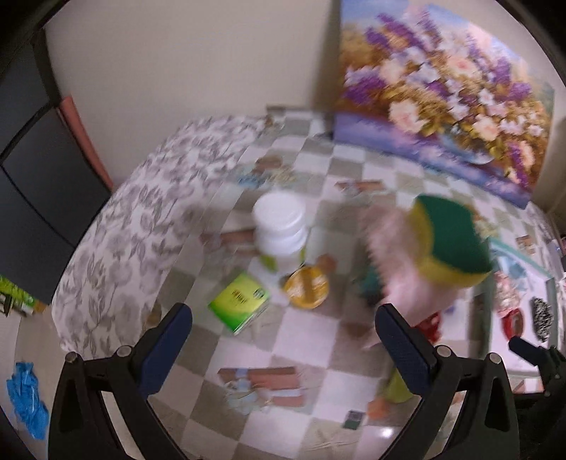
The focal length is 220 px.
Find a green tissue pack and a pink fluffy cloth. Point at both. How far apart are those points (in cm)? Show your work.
Green tissue pack: pixel (244, 297), depth ~ 24.7 cm
Pink fluffy cloth: pixel (392, 245), depth ~ 18.6 cm
Offset across the image ~ 16.0 cm
Depth offset = 24.7 - 18.6 = 6.1 cm
Distance = sqrt(offset across the image**2 + depth offset**2) = sqrt(16.0**2 + 6.1**2) = 17.1 cm
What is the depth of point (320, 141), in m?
0.45
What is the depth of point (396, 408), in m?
0.17
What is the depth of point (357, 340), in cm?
22.9
